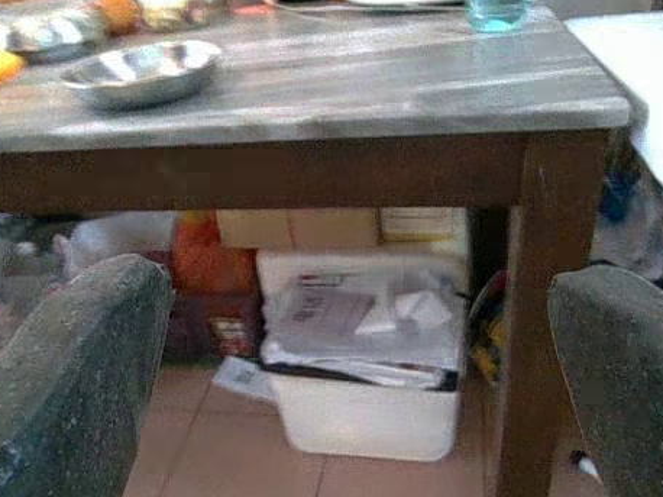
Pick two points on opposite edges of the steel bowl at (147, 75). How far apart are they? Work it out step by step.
Real span ≈ 13.0 cm
Opposite edges: (71, 88), (214, 64)
Apparent span = √((214 − 71)² + (88 − 64)²) = 145 px
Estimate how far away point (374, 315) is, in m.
0.962
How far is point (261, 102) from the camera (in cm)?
51.4
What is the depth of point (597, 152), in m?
0.452
